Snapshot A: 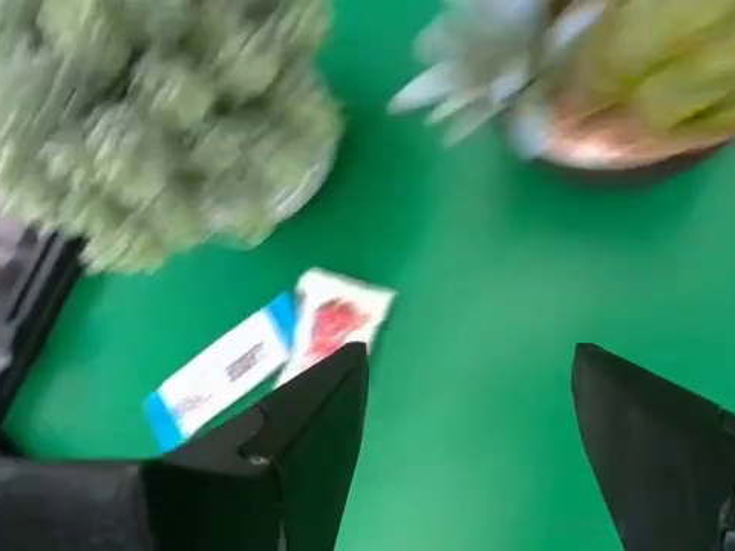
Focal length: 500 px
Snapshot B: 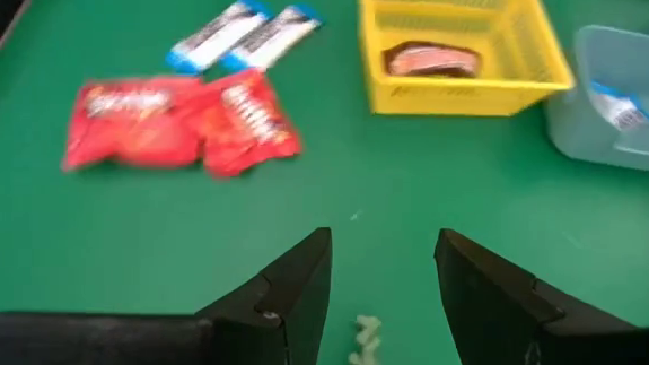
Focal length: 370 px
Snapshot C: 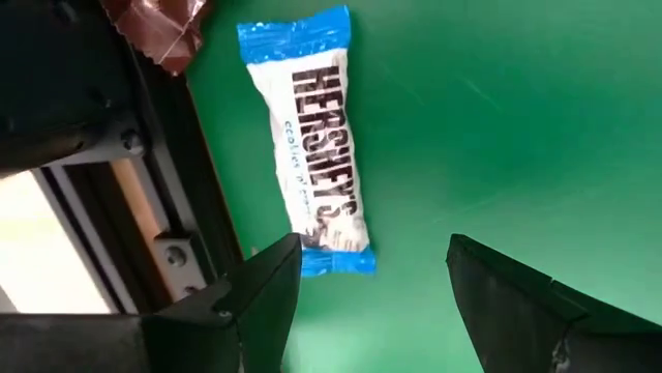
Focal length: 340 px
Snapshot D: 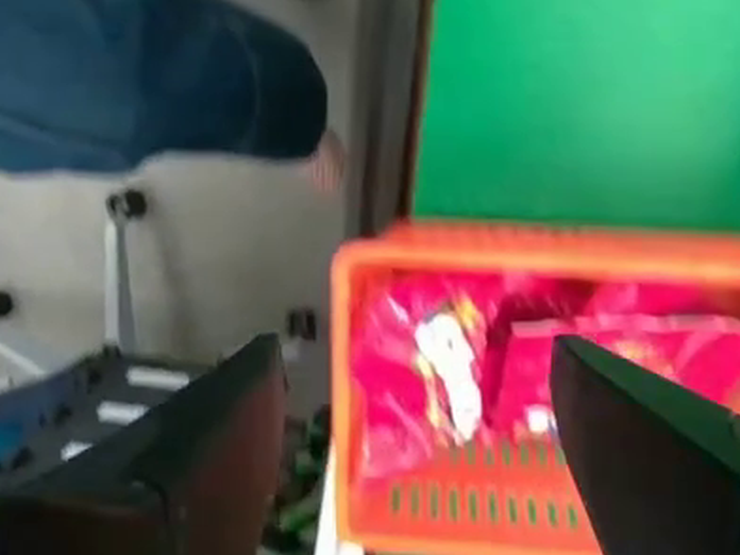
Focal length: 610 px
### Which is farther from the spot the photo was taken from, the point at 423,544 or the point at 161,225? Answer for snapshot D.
The point at 161,225

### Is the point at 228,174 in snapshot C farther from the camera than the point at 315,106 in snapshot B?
Nope

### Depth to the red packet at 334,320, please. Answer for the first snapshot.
247 mm

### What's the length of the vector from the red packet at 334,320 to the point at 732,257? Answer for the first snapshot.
177 mm

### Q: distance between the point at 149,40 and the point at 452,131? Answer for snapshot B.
251 mm

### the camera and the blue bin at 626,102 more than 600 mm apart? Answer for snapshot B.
Nope

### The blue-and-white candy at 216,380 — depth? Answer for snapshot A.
264 mm

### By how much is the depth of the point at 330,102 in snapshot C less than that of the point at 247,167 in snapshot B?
151 mm

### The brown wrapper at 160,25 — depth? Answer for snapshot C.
108 mm

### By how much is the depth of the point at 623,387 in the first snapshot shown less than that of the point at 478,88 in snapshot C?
24 mm

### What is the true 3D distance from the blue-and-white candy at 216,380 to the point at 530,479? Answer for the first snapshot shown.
162 mm

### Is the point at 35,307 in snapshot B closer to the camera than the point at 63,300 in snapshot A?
Yep

